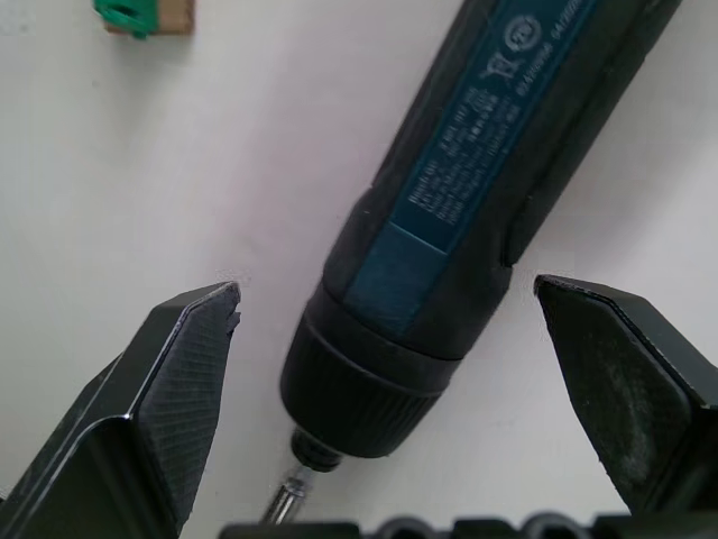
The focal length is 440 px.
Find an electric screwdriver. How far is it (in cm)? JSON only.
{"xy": [530, 75], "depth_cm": 8.2}
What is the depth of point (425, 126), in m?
0.09
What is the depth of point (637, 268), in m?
0.11
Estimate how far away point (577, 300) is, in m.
0.08
